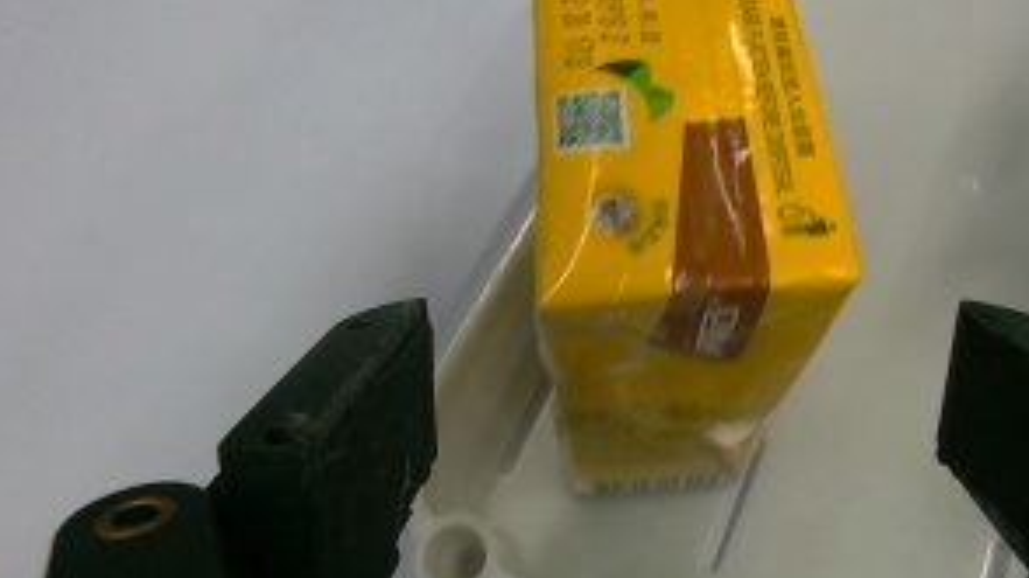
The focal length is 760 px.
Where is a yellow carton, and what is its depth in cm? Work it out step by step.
Location: (677, 211)
Endpoints: (538, 216), (846, 210)
Span in pixels = √((846 − 538)² + (216 − 210)²) = 308 px
Physical span ≈ 4.2 cm
Distance = focal length × physical span / span in pixels = 760 × 4.2 / 308 = 10.4 cm
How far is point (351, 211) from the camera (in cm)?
22.8
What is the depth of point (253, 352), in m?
0.208
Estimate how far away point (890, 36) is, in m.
0.254
